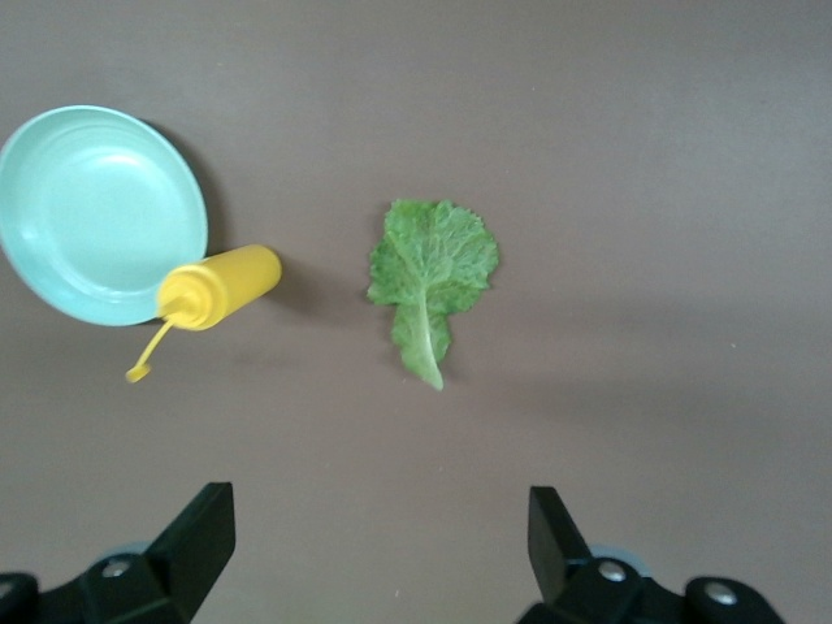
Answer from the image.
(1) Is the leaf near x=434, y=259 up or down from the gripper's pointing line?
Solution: up
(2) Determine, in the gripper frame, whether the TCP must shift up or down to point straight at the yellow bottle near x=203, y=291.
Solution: up
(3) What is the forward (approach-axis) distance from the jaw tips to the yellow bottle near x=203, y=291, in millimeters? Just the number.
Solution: 186
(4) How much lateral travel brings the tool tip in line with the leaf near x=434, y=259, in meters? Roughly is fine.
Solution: right by 0.03
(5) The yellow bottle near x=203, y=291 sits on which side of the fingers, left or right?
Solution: left
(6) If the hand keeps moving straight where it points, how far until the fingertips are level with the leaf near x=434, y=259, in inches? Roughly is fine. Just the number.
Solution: 12
